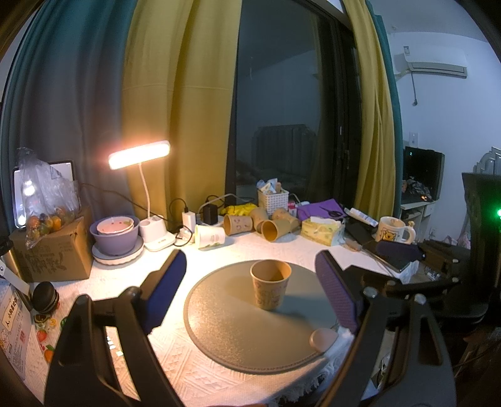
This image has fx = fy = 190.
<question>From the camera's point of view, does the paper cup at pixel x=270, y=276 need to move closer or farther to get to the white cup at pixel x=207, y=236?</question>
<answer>farther</answer>
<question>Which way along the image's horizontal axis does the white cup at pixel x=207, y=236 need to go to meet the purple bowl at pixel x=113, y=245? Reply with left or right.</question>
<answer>left</answer>
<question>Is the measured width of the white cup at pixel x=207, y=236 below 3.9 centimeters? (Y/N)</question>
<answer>N</answer>
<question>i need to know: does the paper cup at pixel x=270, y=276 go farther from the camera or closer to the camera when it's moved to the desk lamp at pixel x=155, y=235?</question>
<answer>farther</answer>
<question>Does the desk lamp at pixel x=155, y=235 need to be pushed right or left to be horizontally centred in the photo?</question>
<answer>right</answer>
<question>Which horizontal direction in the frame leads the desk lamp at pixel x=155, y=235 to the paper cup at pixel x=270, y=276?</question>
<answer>right</answer>
